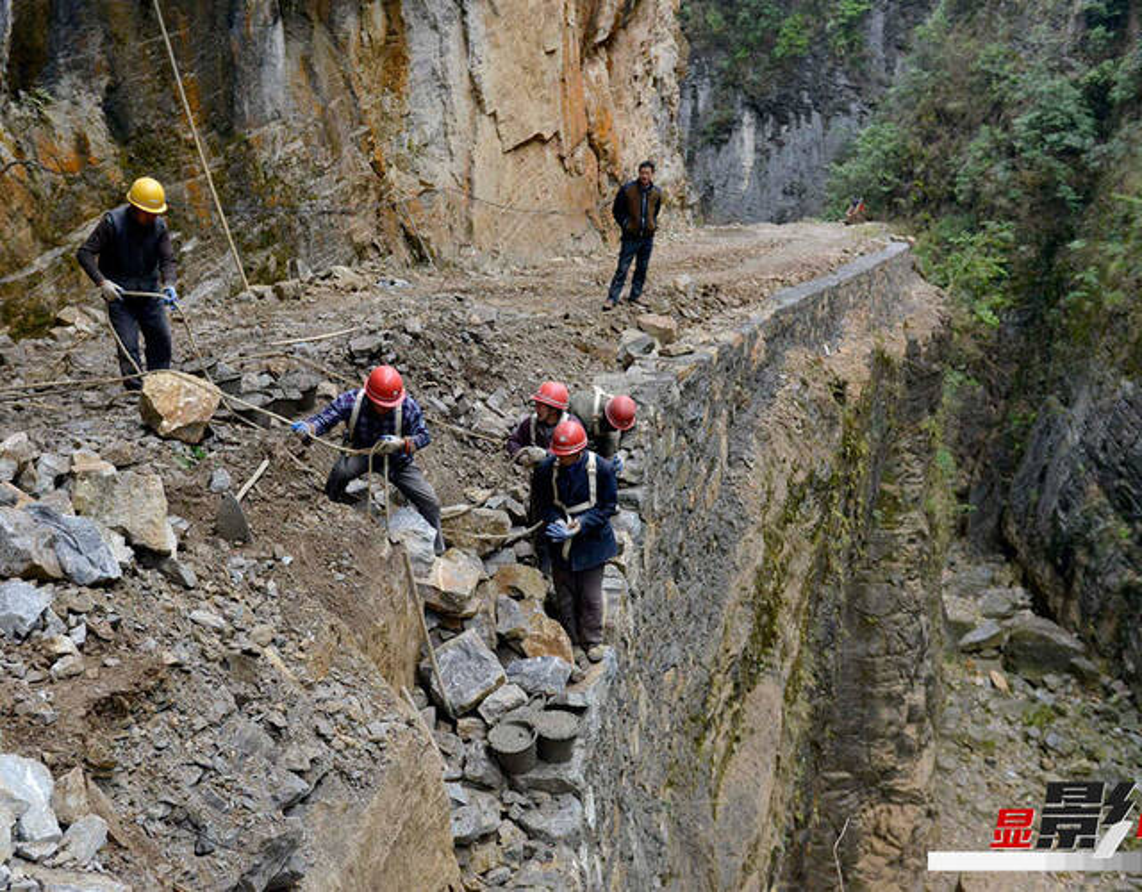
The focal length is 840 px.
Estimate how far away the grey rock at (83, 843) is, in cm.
228.9
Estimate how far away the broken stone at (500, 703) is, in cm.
417.6
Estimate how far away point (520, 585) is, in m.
5.129
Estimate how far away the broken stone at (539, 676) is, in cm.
444.1
